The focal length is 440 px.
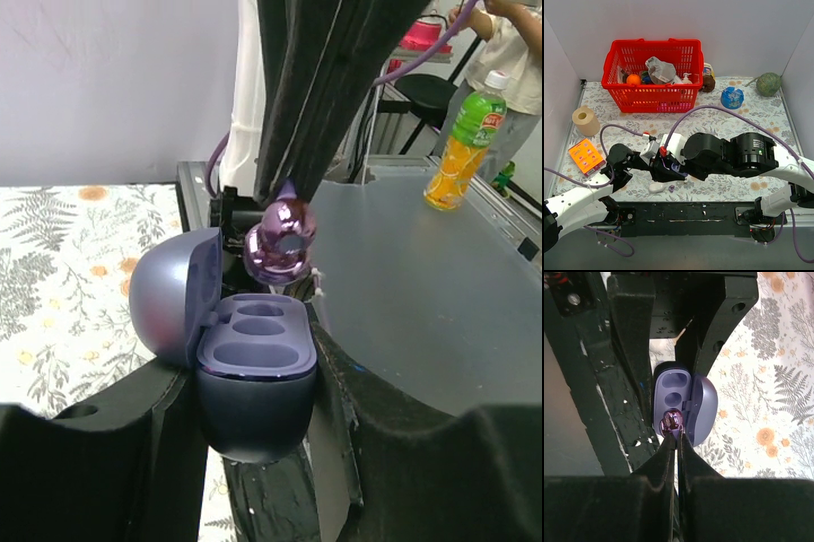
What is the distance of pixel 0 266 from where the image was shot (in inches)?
20.39

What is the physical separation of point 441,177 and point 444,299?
0.24m

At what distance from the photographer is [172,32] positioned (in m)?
0.61

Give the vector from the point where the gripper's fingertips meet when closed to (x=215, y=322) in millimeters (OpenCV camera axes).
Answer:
(-11, -6, -32)

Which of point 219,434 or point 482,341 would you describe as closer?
point 219,434

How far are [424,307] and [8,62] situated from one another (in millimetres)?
634

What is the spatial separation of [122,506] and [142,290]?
0.04 m

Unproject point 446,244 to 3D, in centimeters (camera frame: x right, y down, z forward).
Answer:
(27.2, -4.1, 69.0)

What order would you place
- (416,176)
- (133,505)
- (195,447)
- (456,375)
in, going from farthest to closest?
(416,176) > (456,375) > (195,447) > (133,505)

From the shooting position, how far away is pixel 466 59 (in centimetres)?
181.0

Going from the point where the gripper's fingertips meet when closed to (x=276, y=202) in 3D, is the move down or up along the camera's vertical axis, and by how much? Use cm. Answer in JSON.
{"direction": "up", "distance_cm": 3.5}

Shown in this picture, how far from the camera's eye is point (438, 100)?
169.5 centimetres

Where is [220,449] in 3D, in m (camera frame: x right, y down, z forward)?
(-0.011, 0.039, 0.095)

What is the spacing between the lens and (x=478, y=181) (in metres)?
0.83

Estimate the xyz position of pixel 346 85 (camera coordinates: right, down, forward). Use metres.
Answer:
(0.016, -0.038, 0.091)

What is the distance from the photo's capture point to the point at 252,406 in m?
0.09

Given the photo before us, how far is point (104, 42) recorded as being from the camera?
59.1cm

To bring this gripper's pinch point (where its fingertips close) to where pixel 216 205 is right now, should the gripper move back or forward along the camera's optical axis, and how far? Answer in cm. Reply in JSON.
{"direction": "forward", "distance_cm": 30.2}

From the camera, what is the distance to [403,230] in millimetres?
701

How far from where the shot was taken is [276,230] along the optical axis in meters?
0.10

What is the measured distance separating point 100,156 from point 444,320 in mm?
560

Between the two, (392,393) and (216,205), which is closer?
(392,393)

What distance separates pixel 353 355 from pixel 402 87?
1555 mm

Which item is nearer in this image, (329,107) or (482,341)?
(329,107)

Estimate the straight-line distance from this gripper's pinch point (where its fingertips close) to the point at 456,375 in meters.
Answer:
0.42

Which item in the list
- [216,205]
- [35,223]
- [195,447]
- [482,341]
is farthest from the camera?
[35,223]

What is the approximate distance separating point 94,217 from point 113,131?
0.15 m
